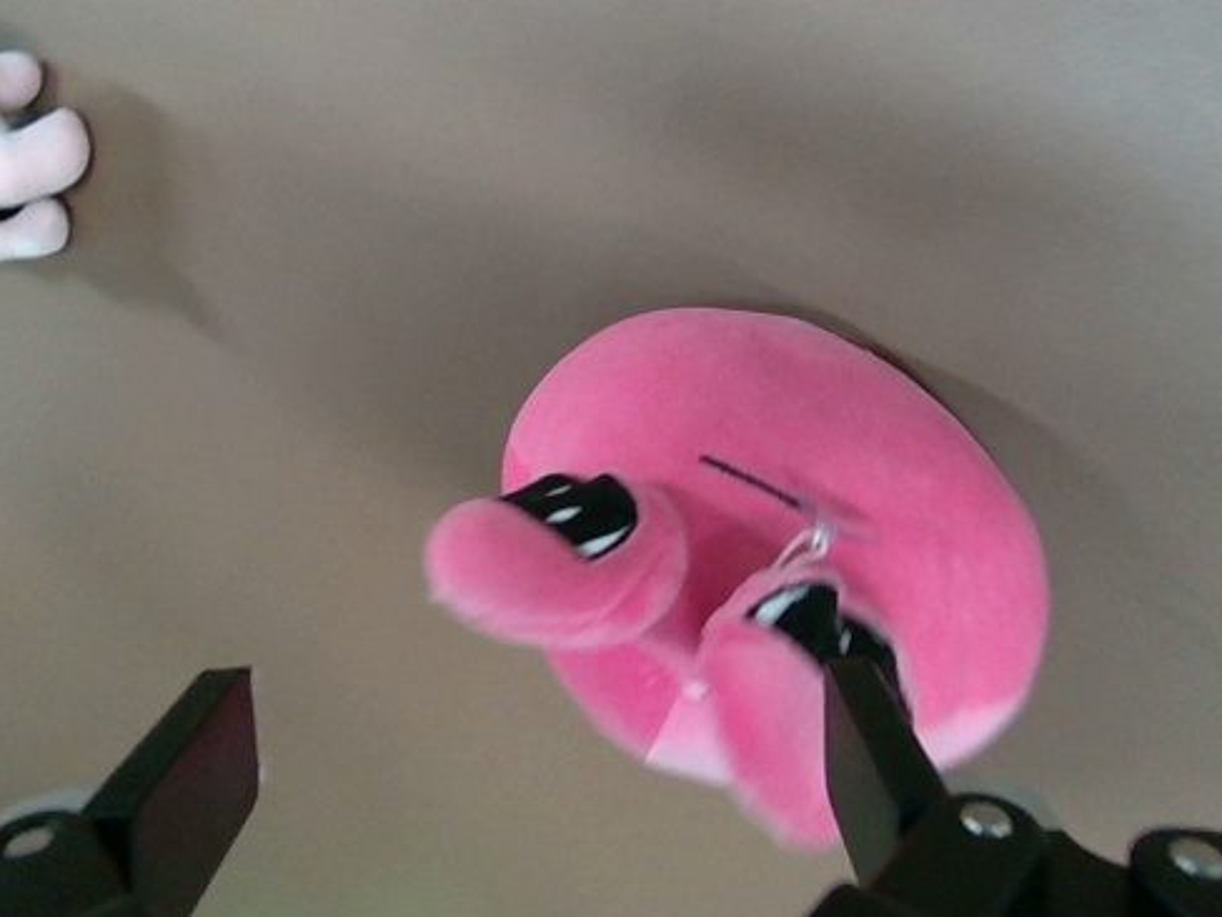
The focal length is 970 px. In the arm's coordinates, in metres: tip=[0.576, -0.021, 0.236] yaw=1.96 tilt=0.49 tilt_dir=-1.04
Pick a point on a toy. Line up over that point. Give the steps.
Toy: pixel (739, 504)
Spot straight below the gripper: (743, 488)
Error right in the picture ≈ 0.000 m
Error up in the picture ≈ -0.003 m
Picture right, in the arm's axes = (cos(yaw), sin(yaw)) = (cos(1.96), sin(1.96)) = (-0.379, 0.925)
Picture up, in the arm's axes = (-sin(yaw), cos(yaw)) = (-0.925, -0.379)
Move = error right · picture right + error up · picture up = 0.000 · (-0.379, 0.925) + (-0.003) · (-0.925, -0.379) = (0.003, 0.001) m
Goal = tip + move = (0.576, -0.021) + (0.003, 0.001) = (0.579, -0.020) m
Length of the move = √(0.003² + 0.001²) = 0.003 m
Lined up before the move (within 0.02 m)? 0.003 < 0.02, so yes
